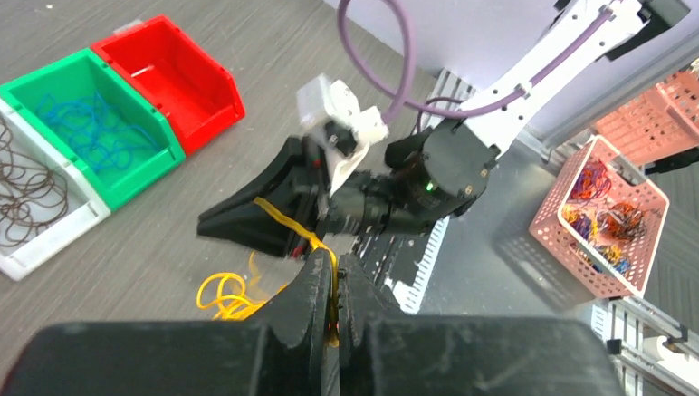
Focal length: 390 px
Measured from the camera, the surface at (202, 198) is 22.0 inches away.
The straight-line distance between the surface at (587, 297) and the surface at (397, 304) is 16.6 inches.
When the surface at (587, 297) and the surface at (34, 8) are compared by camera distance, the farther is the surface at (587, 297).
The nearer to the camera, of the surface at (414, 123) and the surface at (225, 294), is the surface at (225, 294).
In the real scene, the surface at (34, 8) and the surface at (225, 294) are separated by 20.7 inches, point to point.
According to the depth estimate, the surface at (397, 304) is 23.7 inches from the camera.
